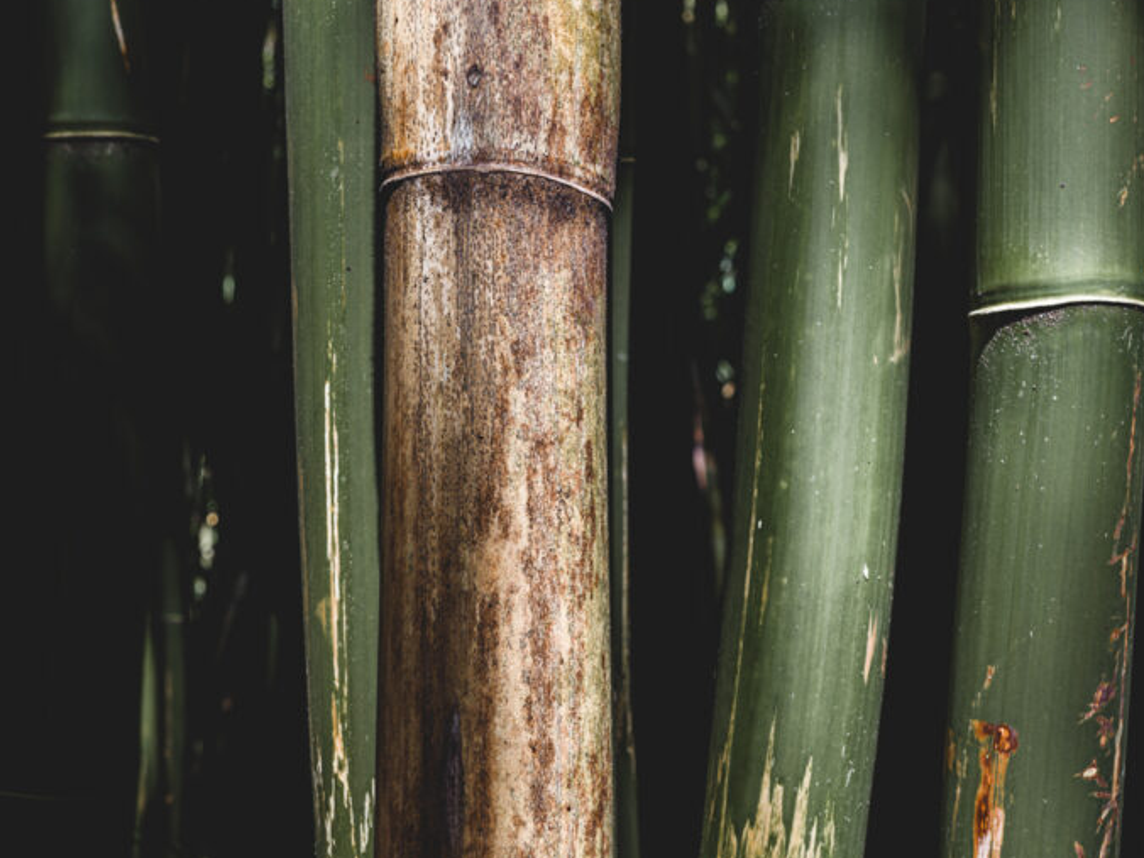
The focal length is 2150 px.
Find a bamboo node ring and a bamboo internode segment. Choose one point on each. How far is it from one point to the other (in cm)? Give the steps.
Bamboo node ring: pixel (486, 166), depth: about 58.8 cm
Bamboo internode segment: pixel (495, 836), depth: about 59.5 cm
Difference across the image: about 18.3 cm
Depth difference = 59.5 - 58.8 = 0.7 cm
Straight-line distance = sqrt(difference across the image^2 + depth difference^2) = sqrt(18.3^2 + 0.7^2) = 18.3 cm
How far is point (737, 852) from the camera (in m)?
0.65
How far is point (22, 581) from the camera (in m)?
0.75
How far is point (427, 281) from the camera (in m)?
0.60
